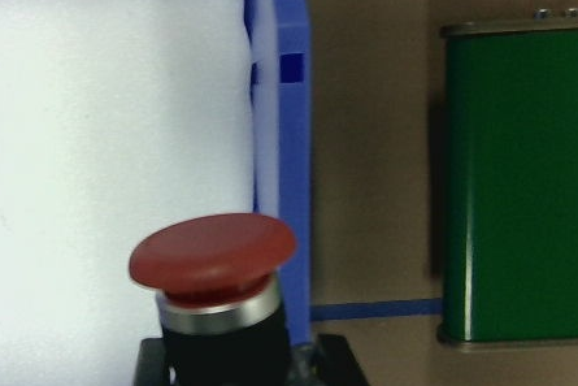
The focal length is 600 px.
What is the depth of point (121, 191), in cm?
33.0
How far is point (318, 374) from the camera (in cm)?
13.8
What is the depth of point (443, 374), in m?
0.375
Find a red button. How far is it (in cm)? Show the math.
Pixel: (217, 257)
Opposite edges: (130, 273), (294, 246)
Size in pixels = √((294 - 130)² + (273 - 246)²) = 166 px
Physical size ≈ 4.0 cm
Depth = focal length · physical size / size in pixels = 600 · 4.0 / 166 = 14.5 cm
